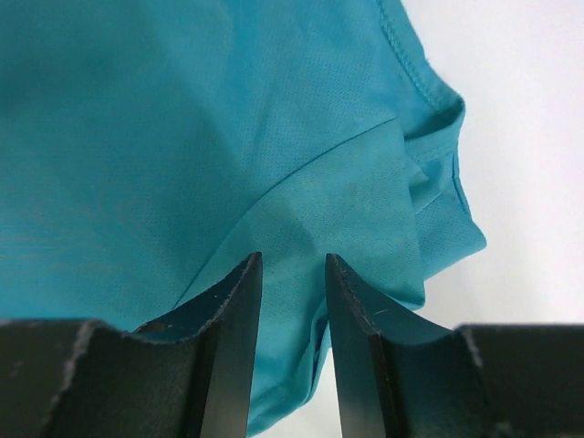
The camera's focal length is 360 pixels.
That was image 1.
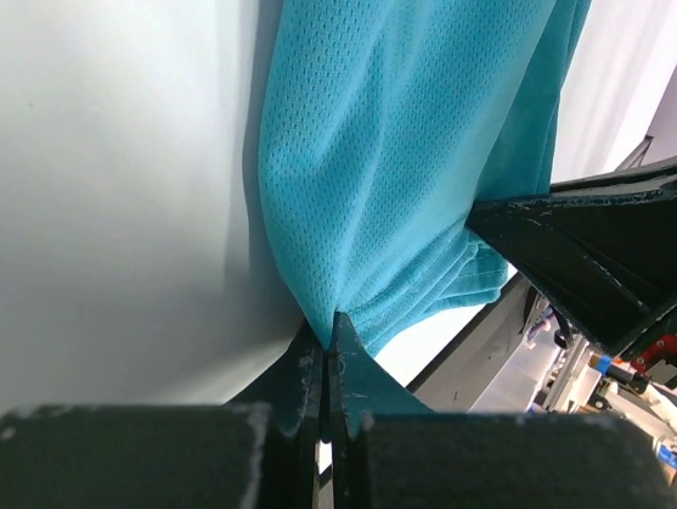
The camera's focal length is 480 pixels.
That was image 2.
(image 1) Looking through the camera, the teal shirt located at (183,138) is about 6 in away.
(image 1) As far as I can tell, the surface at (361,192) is 7 in from the camera.
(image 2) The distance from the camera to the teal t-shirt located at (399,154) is 5 in.
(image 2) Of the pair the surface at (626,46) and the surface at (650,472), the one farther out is the surface at (626,46).
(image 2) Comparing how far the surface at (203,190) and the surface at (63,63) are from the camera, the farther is the surface at (203,190).
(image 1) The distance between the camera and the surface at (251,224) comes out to 6 in.
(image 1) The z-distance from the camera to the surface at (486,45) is 7 in.
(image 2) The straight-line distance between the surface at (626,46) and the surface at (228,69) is 13 in.
